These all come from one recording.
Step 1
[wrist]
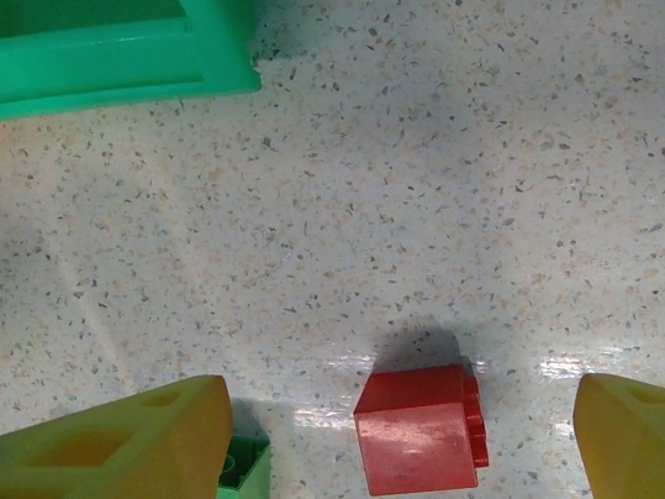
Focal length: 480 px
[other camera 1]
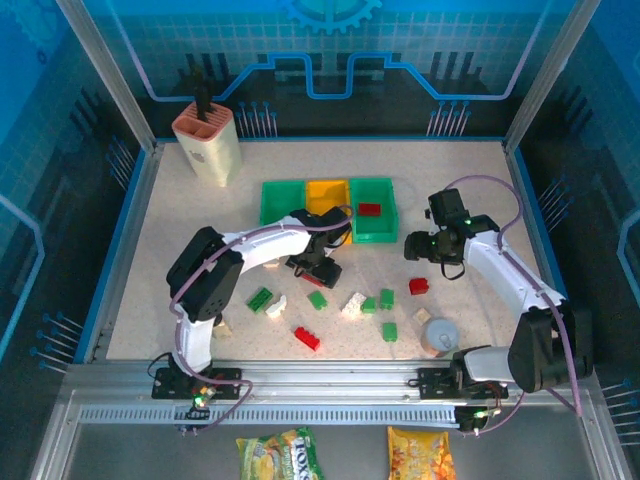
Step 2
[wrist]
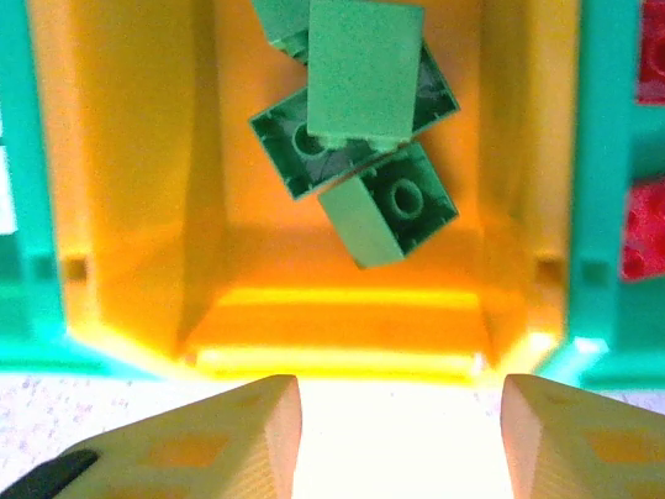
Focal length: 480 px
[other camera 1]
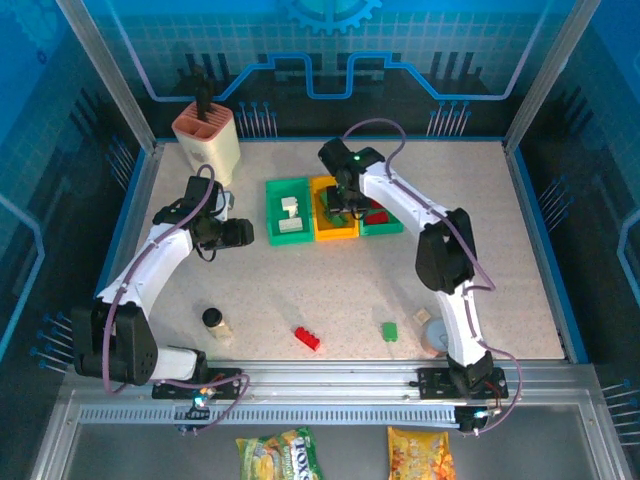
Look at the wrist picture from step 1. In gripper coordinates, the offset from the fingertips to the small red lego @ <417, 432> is 0.6 centimetres right, 6.5 centimetres down and 4.7 centimetres forward.
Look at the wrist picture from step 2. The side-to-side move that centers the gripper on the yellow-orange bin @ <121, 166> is 7.4 centimetres left.
